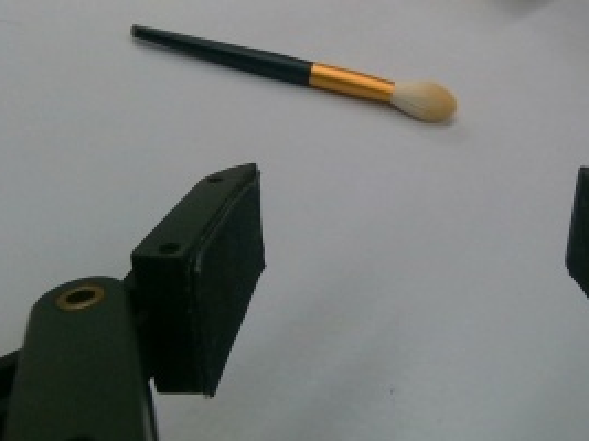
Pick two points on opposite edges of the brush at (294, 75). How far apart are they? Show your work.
True size ≈ 14.7 cm
Opposite edges: (193, 56), (456, 106)
Size in pixels = √((456 − 193)² + (106 − 56)²) = 268 px
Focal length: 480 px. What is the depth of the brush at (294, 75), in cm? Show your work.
Depth = focal length × true size / size in pixels = 480 × 14.7 / 268 = 26.3 cm
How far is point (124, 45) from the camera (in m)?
0.262
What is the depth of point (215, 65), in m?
0.265
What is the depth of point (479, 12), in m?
0.367
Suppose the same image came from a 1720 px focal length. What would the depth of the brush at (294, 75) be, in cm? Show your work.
Depth = focal length × true size / size in pixels = 1720 × 14.7 / 268 = 94.3 cm
